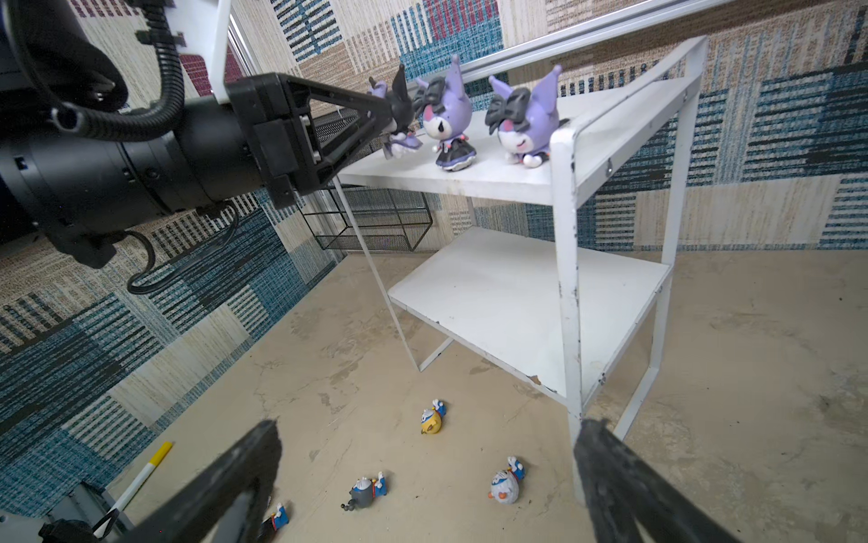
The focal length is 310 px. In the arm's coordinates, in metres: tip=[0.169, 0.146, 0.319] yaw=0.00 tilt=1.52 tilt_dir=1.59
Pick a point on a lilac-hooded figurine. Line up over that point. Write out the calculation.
Lilac-hooded figurine: pixel (522, 111)
Where the gripper would land: below the image
Error right in the image ≈ 0.072 m
Error up in the image ≈ 0.125 m
Image right, in the arm's axes = (cos(yaw), sin(yaw)) = (cos(0.00), sin(0.00)) = (1.000, 0.000)
Image up, in the arm's axes = (-sin(yaw), cos(yaw)) = (0.000, 1.000)
Move = error right * image right + error up * image up = 0.072 * (1.000, 0.000) + 0.125 * (0.000, 1.000) = (0.072, 0.125) m
Target = tip + move = (0.169, 0.146) + (0.072, 0.125) = (0.241, 0.271) m
Distance to move = sqrt(0.072^2 + 0.125^2) = 0.144 m
Lined up before the move (within 0.02 m)? 0.144 >= 0.02, so no
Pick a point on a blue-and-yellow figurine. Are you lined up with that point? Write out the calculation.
Blue-and-yellow figurine: pixel (432, 415)
Where the gripper would land: below the image
Error right in the image ≈ -0.075 m
Error up in the image ≈ 0.217 m
Image right, in the arm's axes = (cos(yaw), sin(yaw)) = (cos(0.00), sin(0.00)) = (1.000, 0.000)
Image up, in the arm's axes = (-sin(yaw), cos(yaw)) = (0.000, 1.000)
Move = error right * image right + error up * image up = -0.075 * (1.000, 0.000) + 0.217 * (0.000, 1.000) = (-0.075, 0.217) m
Target = tip + move = (0.169, 0.146) + (-0.075, 0.217) = (0.094, 0.363) m
Distance to move = sqrt((-0.075)^2 + 0.217^2) = 0.230 m
Lined up (within 0.02 m)? 0.230 >= 0.02, so no
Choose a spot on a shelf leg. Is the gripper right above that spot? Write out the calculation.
Shelf leg: pixel (342, 197)
Where the gripper would land: below the image
Error right in the image ≈ -0.104 m
Error up in the image ≈ 0.302 m
Image right, in the arm's axes = (cos(yaw), sin(yaw)) = (cos(0.00), sin(0.00)) = (1.000, 0.000)
Image up, in the arm's axes = (-sin(yaw), cos(yaw)) = (0.000, 1.000)
Move = error right * image right + error up * image up = -0.104 * (1.000, 0.000) + 0.302 * (0.000, 1.000) = (-0.104, 0.302) m
Target = tip + move = (0.169, 0.146) + (-0.104, 0.302) = (0.065, 0.448) m
Distance to move = sqrt((-0.104)^2 + 0.302^2) = 0.319 m
Lined up (within 0.02 m)? 0.319 >= 0.02, so no
